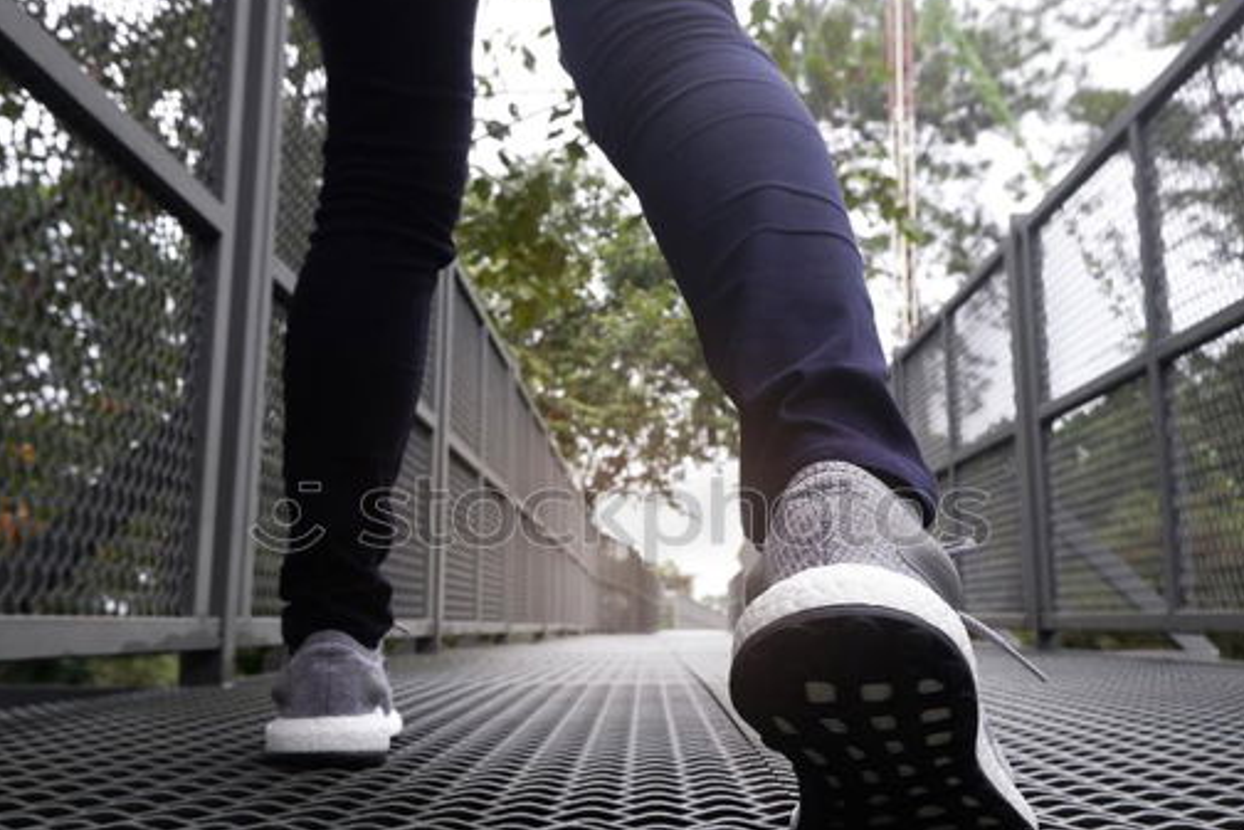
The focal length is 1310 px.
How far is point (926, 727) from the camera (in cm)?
56.5
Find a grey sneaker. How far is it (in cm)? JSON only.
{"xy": [867, 675], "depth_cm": 55.0}
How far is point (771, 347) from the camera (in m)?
0.658
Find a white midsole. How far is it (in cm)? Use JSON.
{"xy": [855, 596], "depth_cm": 55.2}
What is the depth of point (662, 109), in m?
0.701
